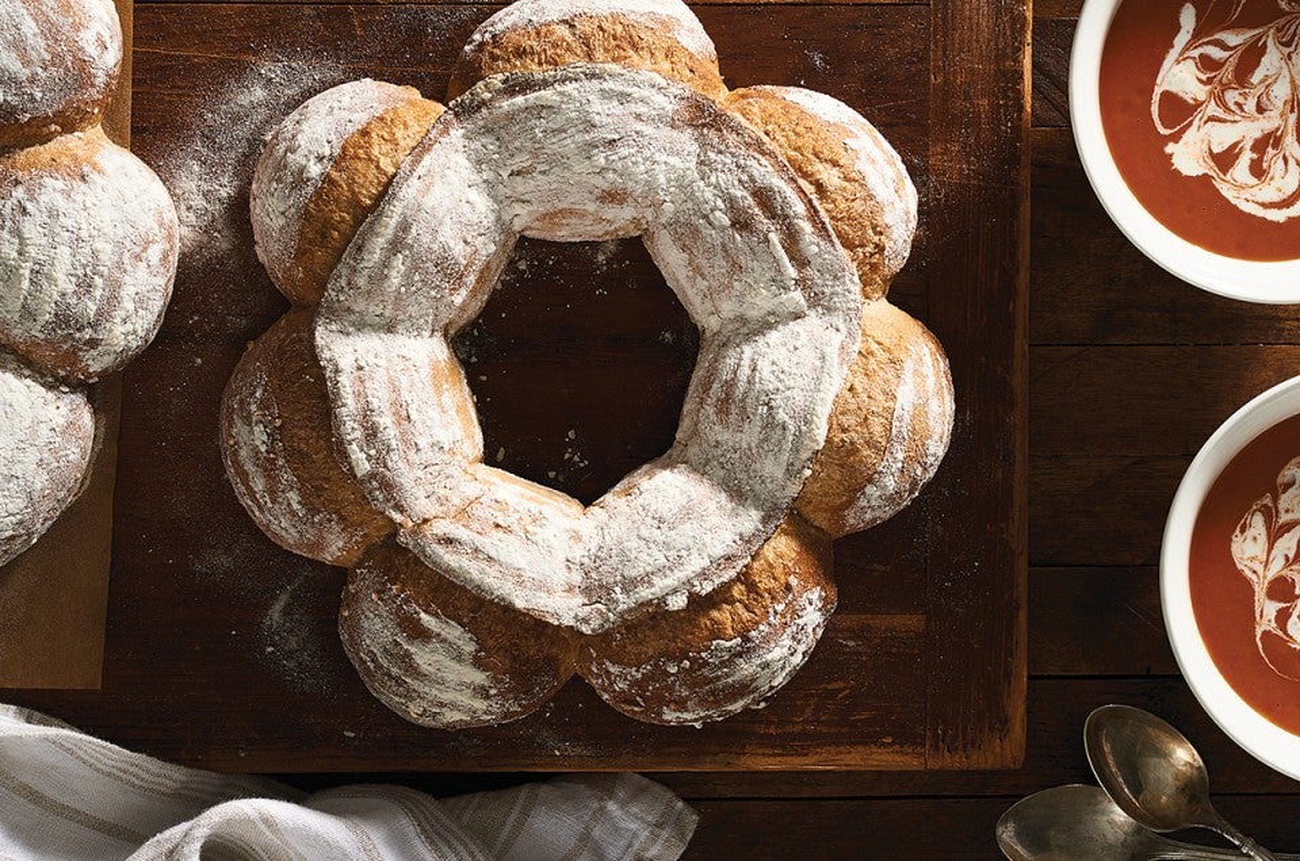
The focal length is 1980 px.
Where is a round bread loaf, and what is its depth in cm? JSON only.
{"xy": [714, 276], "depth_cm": 82.2}
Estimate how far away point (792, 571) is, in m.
0.83
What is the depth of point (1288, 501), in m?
0.85
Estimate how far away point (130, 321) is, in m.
0.82
